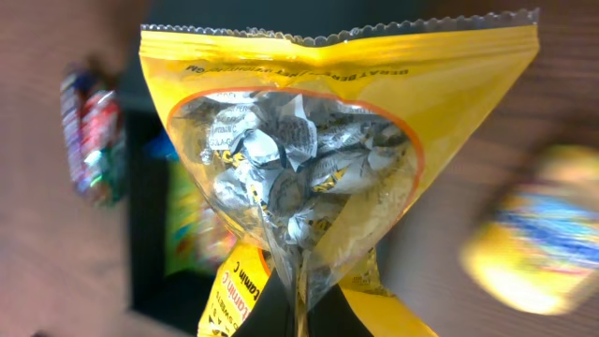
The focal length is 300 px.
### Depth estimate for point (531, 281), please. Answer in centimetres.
Approx. 16.9 centimetres

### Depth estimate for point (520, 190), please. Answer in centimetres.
Approx. 20.9 centimetres

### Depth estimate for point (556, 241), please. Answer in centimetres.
Approx. 16.3 centimetres

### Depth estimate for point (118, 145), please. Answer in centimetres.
Approx. 31.5 centimetres

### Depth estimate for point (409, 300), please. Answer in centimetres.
Approx. 25.5 centimetres

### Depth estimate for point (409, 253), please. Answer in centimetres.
Approx. 24.7 centimetres

